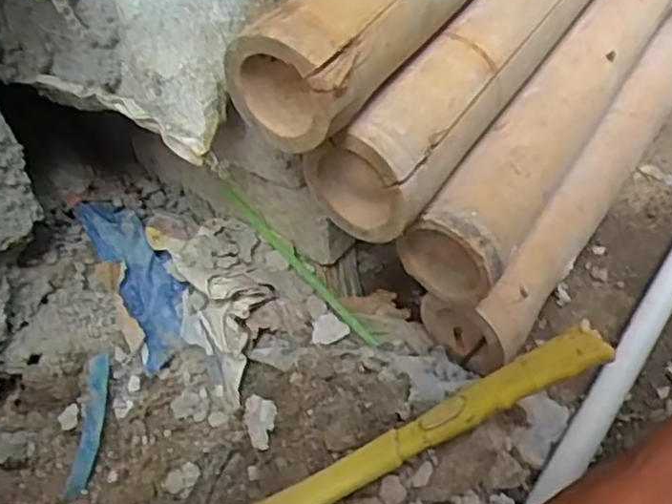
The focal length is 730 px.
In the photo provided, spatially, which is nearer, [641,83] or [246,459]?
[246,459]

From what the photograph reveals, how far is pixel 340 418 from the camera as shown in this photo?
456 mm

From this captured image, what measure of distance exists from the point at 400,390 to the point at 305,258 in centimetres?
13.6

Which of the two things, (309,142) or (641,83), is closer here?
(309,142)

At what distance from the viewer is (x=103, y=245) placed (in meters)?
0.544

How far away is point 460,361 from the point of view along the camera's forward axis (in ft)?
1.700

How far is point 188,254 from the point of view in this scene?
54.3 centimetres

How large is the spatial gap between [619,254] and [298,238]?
0.269 m

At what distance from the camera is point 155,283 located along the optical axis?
1.772ft

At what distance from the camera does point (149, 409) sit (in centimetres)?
51.4

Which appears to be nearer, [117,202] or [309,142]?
[309,142]

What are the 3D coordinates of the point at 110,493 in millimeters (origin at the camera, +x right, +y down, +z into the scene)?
(-148, 159, 479)

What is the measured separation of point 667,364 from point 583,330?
0.484 feet

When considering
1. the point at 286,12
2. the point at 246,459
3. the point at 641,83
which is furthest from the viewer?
the point at 641,83

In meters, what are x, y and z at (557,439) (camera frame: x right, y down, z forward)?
(0.144, 0.121, 0.471)

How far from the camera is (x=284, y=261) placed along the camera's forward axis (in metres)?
0.551

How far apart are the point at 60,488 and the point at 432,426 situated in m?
0.269

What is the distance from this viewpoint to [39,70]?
1.442 feet

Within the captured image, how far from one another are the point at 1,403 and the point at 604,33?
0.549 metres

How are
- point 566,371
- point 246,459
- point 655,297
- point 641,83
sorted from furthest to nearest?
point 641,83 > point 655,297 > point 246,459 > point 566,371

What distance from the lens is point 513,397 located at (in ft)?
1.335

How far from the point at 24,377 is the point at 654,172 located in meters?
0.564

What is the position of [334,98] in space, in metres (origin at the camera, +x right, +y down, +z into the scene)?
(-0.001, -0.073, 0.345)
